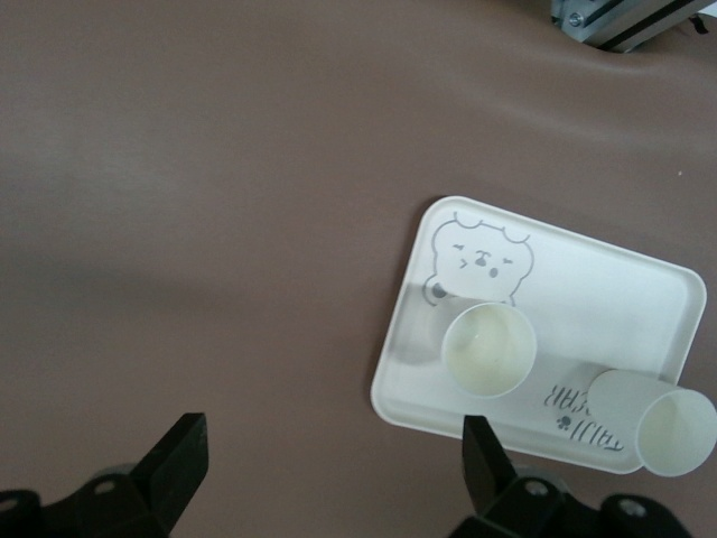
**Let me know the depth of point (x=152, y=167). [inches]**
14.5 inches.

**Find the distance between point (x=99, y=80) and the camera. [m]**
0.355 metres.

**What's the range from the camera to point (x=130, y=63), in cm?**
35.6 centimetres.

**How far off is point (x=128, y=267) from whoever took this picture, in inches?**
14.7 inches.

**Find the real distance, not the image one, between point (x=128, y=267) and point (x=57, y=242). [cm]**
6.0 centimetres.

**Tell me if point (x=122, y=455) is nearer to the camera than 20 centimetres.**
No.

